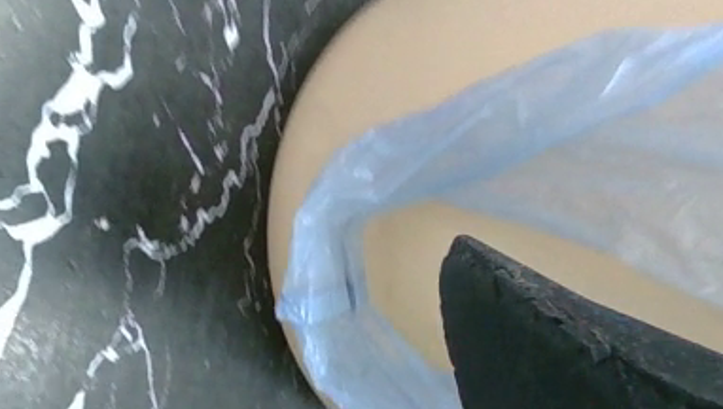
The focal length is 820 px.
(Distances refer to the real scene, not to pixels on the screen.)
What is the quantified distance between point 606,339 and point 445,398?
118 millimetres

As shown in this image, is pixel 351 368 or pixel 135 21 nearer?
pixel 351 368

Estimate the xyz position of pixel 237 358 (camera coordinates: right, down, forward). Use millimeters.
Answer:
(-48, 58, 311)

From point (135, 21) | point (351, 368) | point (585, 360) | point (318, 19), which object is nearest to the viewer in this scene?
point (585, 360)

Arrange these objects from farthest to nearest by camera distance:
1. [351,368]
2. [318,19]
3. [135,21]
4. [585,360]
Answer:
[318,19]
[135,21]
[351,368]
[585,360]

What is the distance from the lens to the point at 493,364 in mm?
129

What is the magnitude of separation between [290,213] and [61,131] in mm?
84

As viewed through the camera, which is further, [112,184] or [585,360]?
[112,184]

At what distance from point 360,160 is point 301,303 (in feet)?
0.13

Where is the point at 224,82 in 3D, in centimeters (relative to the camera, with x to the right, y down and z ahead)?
(-5.0, -4.4, 29.0)

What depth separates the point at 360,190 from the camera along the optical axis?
0.21 m

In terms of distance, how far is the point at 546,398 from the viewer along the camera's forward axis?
0.362ft

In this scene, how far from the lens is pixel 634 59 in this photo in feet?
0.52

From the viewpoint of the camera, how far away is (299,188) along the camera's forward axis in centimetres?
28.6

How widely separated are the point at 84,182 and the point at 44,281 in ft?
0.11

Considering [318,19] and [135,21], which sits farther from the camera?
[318,19]

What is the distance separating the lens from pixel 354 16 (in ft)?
1.08

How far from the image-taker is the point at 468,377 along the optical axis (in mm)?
141

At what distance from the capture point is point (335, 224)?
0.701ft

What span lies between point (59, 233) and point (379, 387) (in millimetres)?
113

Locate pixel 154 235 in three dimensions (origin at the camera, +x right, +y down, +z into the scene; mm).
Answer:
(-72, 11, 277)

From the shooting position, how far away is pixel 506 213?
0.20m

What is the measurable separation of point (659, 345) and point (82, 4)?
205 mm
